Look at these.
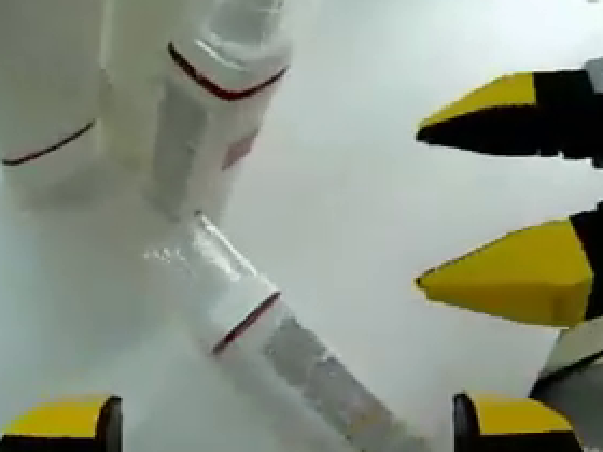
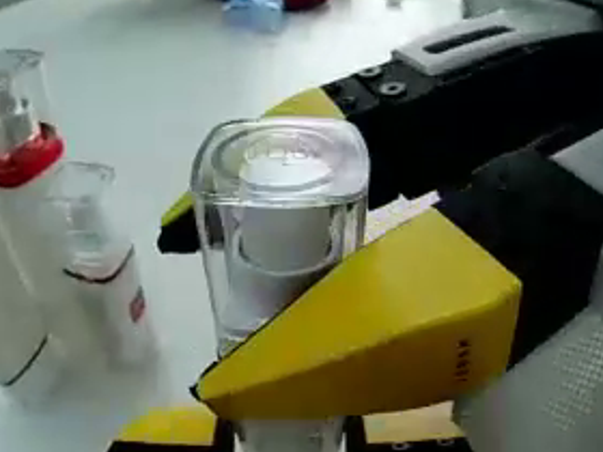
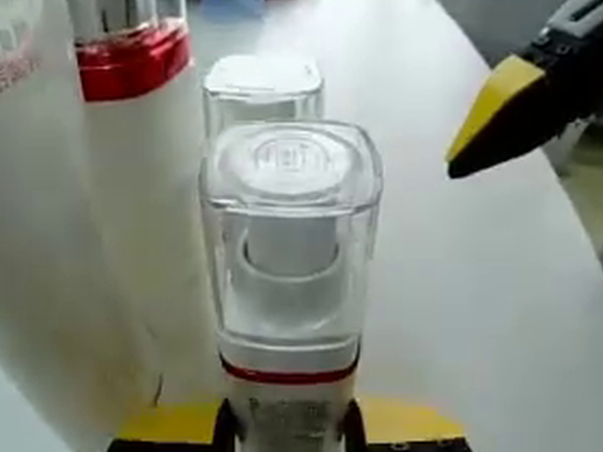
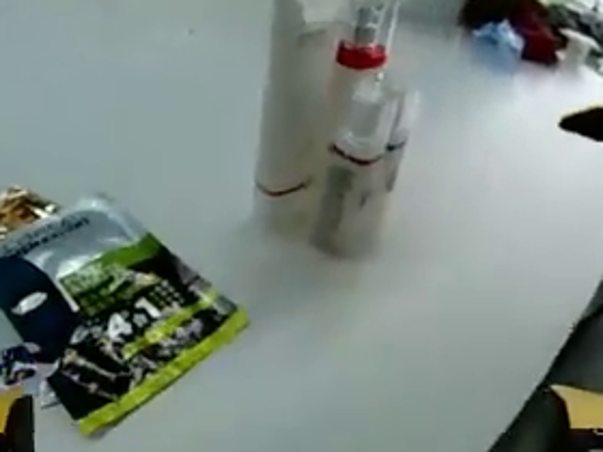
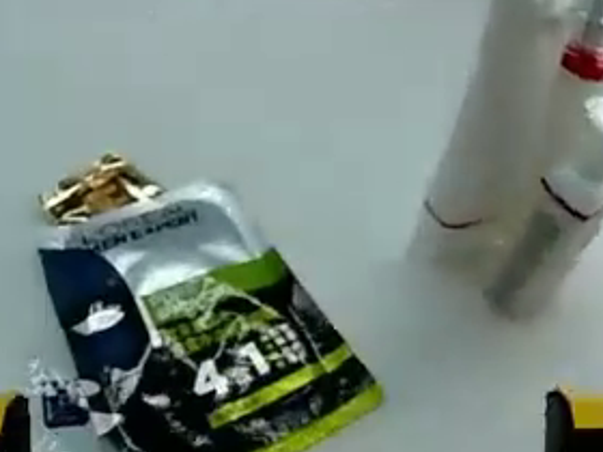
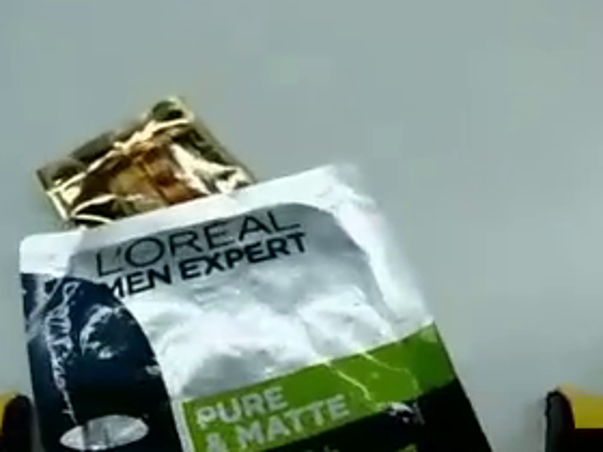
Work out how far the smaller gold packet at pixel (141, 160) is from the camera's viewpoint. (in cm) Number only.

16.1

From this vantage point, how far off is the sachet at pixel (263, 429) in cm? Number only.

11.3

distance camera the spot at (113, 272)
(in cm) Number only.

13.4

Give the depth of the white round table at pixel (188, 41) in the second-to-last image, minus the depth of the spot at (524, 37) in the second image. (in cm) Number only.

29.4

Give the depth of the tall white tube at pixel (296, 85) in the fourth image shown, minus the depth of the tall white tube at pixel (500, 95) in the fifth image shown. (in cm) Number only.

9.3

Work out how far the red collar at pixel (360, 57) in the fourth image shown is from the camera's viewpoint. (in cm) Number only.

28.0

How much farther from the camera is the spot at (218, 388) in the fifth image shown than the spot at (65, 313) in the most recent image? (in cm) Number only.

5.9

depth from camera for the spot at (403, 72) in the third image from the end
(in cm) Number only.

63.6

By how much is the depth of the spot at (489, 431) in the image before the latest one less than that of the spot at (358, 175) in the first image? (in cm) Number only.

4.8

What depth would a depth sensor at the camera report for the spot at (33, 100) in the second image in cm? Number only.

16.1

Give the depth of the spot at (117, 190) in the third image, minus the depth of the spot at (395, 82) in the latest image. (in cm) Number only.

-9.0

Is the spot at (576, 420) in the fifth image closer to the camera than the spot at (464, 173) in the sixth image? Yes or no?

yes

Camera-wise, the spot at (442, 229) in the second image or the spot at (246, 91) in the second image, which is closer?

spot at (442, 229) in the second image

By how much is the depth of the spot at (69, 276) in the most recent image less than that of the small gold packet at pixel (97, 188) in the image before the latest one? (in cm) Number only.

12.3

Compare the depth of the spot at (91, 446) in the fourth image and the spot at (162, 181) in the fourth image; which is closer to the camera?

spot at (91, 446) in the fourth image

